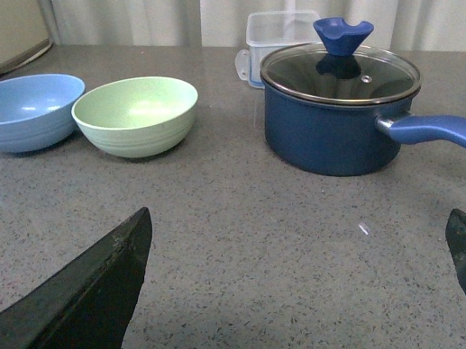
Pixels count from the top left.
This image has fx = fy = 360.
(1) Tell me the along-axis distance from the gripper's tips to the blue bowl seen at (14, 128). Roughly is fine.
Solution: 24 cm
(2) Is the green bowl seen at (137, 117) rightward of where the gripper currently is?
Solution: no
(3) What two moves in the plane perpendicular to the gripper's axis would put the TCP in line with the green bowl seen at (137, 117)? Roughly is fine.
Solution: left: 17 cm, down: 13 cm
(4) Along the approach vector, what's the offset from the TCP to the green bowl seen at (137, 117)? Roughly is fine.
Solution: 32 cm
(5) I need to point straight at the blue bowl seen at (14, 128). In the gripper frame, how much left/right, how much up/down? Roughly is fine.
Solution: left: 26 cm, down: 10 cm
